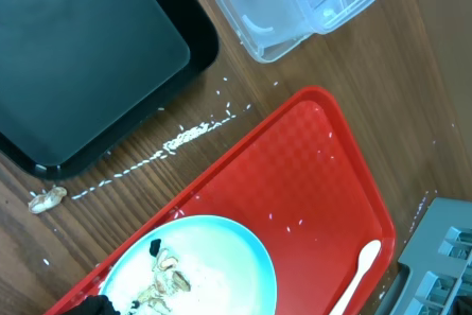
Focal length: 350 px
in this photo, which way does the red tray at (289, 185) have to slide to end up at the large light blue plate at (211, 238): right or left?
Answer: left
On which side of the gripper's jaws does the black tray at (188, 16) appear in the photo, left or right?
Answer: left
Direction in the image for moving the red tray at (289, 185) to the black tray at (188, 16)? Answer up or down.
Answer: up
Would the fingertips move past the red tray at (289, 185) with the gripper advancing 50 centimetres?
Answer: Yes
Using the large light blue plate at (211, 238) as the origin, is the black tray at (188, 16) up or down along the image's vertical axis?
Answer: up
